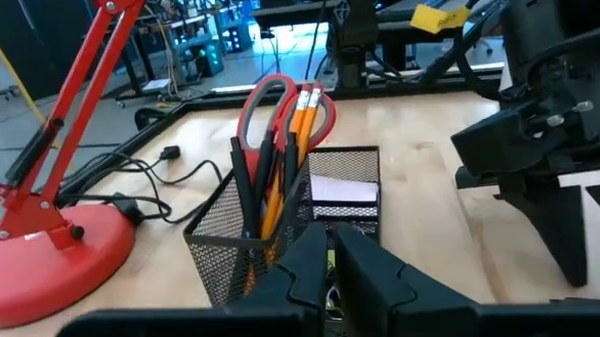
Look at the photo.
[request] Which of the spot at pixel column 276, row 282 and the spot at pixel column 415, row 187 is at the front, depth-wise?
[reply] the spot at pixel column 276, row 282
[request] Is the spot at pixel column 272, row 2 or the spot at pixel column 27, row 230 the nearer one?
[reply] the spot at pixel column 27, row 230
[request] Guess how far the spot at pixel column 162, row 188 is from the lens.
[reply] 450 millimetres
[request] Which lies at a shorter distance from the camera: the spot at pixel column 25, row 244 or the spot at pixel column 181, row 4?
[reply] the spot at pixel column 25, row 244
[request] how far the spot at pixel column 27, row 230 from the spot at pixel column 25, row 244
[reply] 52 millimetres
